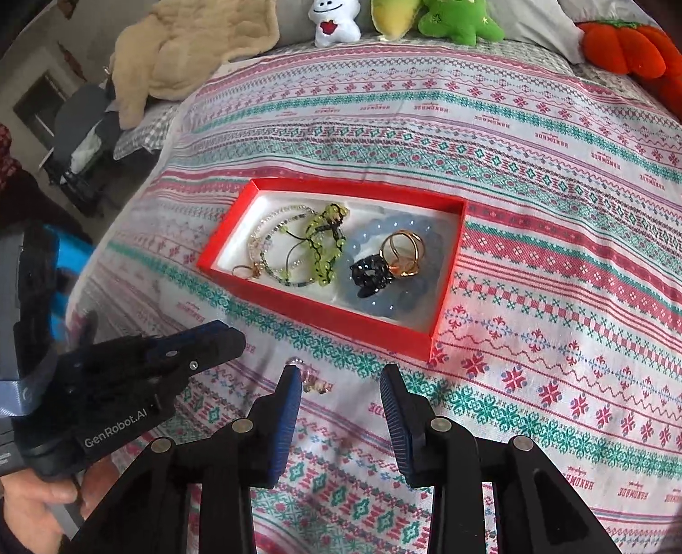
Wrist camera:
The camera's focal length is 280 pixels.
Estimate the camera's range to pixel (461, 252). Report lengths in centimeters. Approximately 20.1 centimeters.
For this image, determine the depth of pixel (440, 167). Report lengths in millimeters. I'd say 221 millimeters.
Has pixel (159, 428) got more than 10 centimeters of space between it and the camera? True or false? True
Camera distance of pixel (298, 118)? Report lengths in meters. 0.327 meters.
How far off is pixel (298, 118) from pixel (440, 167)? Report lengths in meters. Somewhere around 0.211 meters.
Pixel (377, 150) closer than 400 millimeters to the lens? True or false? True
